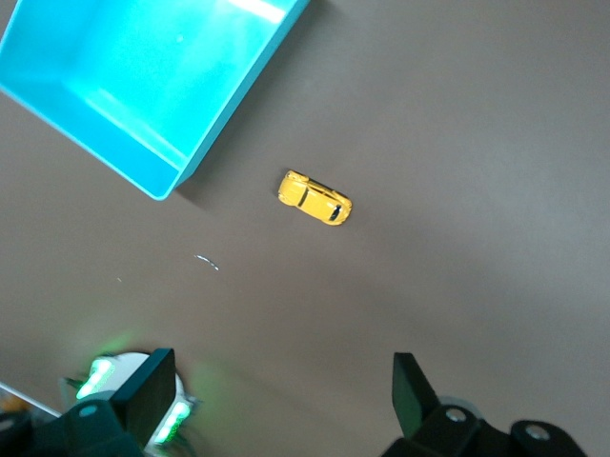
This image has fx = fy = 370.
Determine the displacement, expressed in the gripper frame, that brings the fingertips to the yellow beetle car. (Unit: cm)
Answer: 0.1 to the right, 8.7 up and 36.8 forward
